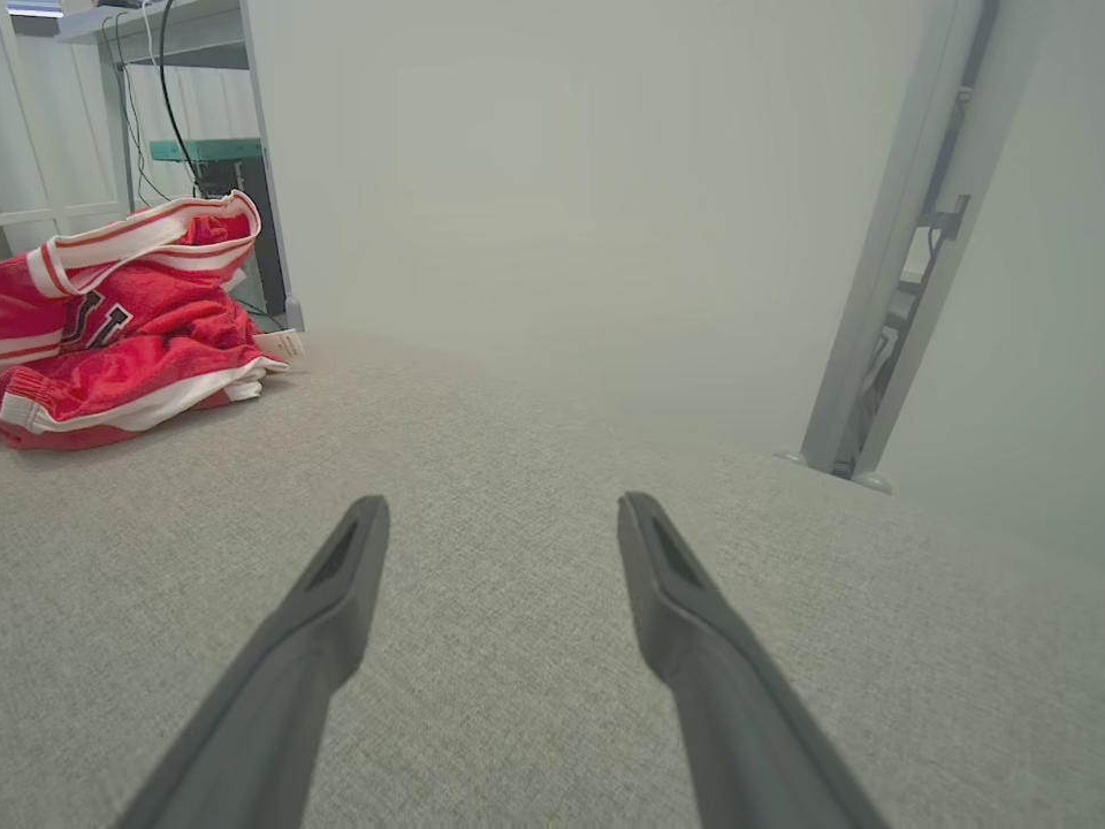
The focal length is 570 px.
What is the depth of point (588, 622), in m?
0.207
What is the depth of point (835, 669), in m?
0.191
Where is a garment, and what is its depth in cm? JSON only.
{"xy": [92, 327], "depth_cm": 35.1}
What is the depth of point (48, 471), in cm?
30.7
